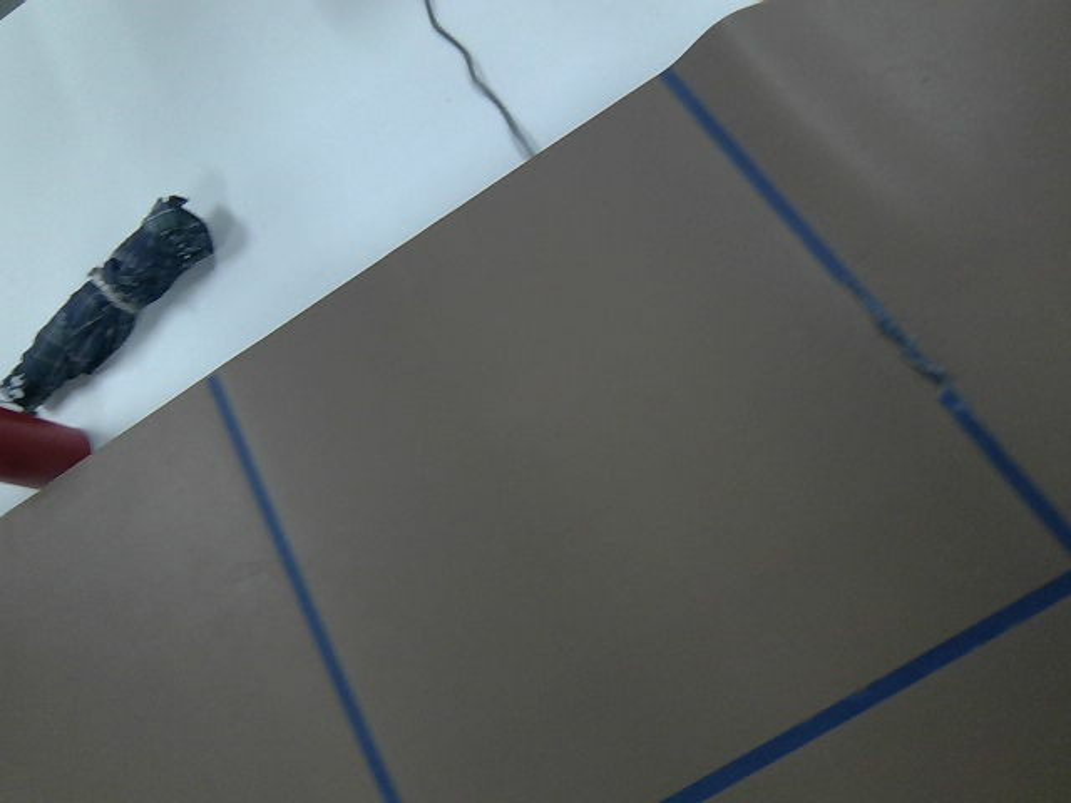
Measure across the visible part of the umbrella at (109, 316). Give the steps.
True span: about 5.3 cm
Opposite edges: (80, 287), (128, 334)
Span in pixels = sqrt((128 - 80)^2 + (334 - 287)^2) = 67 px
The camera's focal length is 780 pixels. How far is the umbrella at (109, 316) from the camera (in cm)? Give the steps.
Depth = focal length * true span / span in pixels = 780 * 5.3 / 67 = 61.7 cm
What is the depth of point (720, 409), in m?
0.437
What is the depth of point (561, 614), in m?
0.432
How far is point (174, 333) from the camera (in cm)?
62.9
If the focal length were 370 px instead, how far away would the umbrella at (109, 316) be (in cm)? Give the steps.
Depth = focal length * true span / span in pixels = 370 * 5.3 / 67 = 29.3 cm
